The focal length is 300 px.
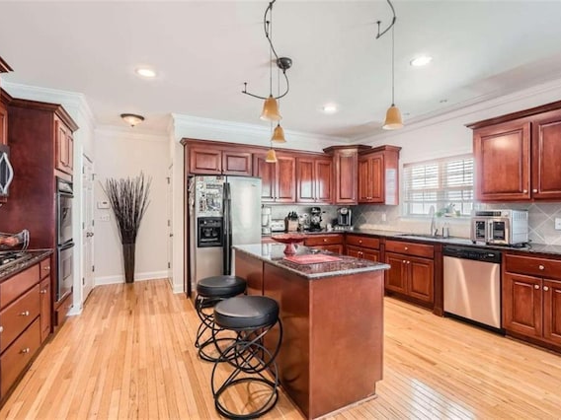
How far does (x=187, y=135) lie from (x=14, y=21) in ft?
8.11

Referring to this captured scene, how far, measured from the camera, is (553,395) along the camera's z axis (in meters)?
2.04

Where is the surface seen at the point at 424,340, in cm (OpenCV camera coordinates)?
(144, 130, 295)

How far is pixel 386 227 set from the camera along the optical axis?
5.25 m

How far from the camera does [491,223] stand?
10.4 feet

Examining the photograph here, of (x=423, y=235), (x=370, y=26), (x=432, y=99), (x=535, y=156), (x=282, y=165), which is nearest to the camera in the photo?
(x=370, y=26)

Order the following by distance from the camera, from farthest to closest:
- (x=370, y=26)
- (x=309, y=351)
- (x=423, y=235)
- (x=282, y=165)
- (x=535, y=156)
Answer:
(x=282, y=165) → (x=423, y=235) → (x=535, y=156) → (x=370, y=26) → (x=309, y=351)

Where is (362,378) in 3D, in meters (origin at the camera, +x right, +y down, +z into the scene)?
(0.56, 1.14, 2.03)

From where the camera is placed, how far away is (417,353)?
2693 millimetres

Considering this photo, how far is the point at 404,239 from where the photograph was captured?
4064mm

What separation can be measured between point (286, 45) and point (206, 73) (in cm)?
97

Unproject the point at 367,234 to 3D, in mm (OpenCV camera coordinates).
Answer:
(1386, 381, 4701)

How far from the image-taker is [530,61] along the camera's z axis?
2.70 m

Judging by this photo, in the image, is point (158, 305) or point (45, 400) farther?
point (158, 305)

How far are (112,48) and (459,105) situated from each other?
13.1ft

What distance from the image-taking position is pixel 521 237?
3135mm

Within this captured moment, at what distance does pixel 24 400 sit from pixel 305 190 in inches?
168

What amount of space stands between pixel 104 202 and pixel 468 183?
566 centimetres

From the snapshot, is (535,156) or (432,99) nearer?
(535,156)

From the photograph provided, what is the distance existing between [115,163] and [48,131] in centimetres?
221

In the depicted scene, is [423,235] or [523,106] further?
[423,235]

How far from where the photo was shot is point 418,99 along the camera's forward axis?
3689 millimetres

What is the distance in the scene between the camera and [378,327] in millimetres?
2077
